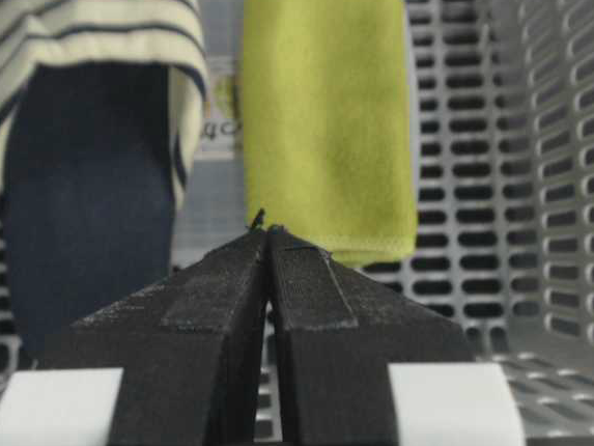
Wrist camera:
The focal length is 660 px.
(1) What's the camera depth reading for the cloth at (324, 105)?
A) 30.2 cm
B) 139.1 cm
C) 64.8 cm
D) 298.6 cm
Solution: A
(2) Find the distance between the point at (320, 33) and the camera.
A) 30.7 cm
B) 57.4 cm
C) 16.4 cm
D) 107.3 cm
Solution: A
(3) How far is the point at (198, 229) from me, looking through this camera?
A) 31.6 cm
B) 47.2 cm
Solution: A
(4) What's the camera depth reading for the point at (69, 170)?
A) 105.4 cm
B) 55.5 cm
C) 29.2 cm
Solution: C
(5) What depth does the camera see the point at (592, 358) at?
A) 32.4 cm
B) 19.4 cm
Solution: A
